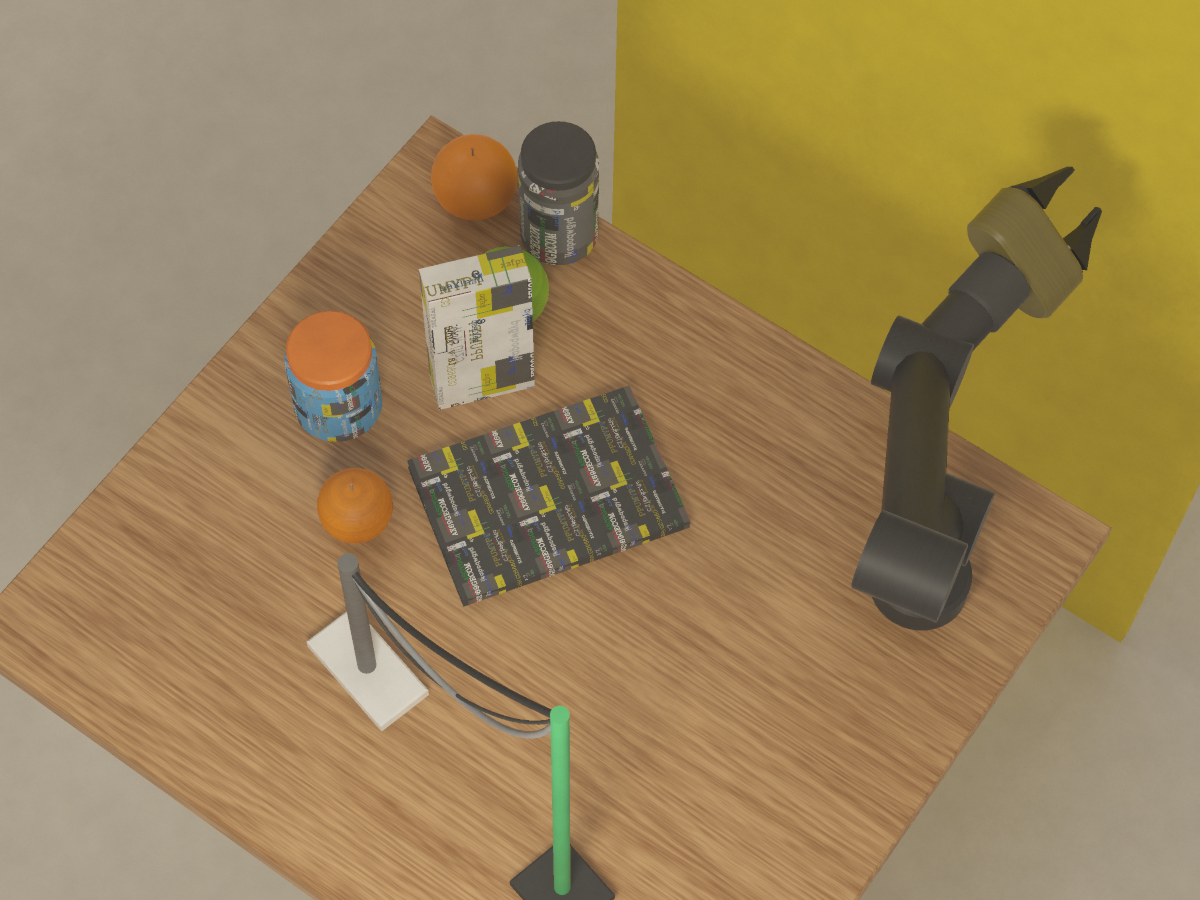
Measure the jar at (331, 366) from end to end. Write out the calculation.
True span ≈ 12.3 cm
Edges: (323, 311), (342, 440)
Span in pixels = √((342 - 323)² + (440 - 311)²) = 130 px
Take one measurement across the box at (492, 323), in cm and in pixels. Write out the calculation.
True span ≈ 9.5 cm
Edges: (426, 339), (531, 315)
Span in pixels = √((531 - 426)² + (339 - 315)²) = 108 px
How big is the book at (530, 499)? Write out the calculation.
True span ≈ 21.7 cm
Edges: (434, 533), (660, 455)
Span in pixels = √((660 - 434)² + (533 - 455)²) = 239 px
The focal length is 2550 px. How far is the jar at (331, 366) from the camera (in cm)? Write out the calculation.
Distance = focal length · true span / span in pixels = 2550 · 12.3 / 130 = 241.3 cm
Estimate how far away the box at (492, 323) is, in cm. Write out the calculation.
Distance = focal length · true span / span in pixels = 2550 · 9.5 / 108 = 224.3 cm
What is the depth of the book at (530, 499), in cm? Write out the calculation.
Distance = focal length · true span / span in pixels = 2550 · 21.7 / 239 = 231.5 cm
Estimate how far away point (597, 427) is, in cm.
232.8
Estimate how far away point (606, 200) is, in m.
3.52
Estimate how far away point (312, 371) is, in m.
2.24
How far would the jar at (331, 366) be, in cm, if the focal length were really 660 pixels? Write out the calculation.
Distance = focal length · true span / span in pixels = 660 · 12.3 / 130 = 62.4 cm
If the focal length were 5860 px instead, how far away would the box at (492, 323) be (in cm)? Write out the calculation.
Distance = focal length · true span / span in pixels = 5860 · 9.5 / 108 = 515.5 cm
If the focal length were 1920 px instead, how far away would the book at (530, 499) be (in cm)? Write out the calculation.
Distance = focal length · true span / span in pixels = 1920 · 21.7 / 239 = 174.3 cm
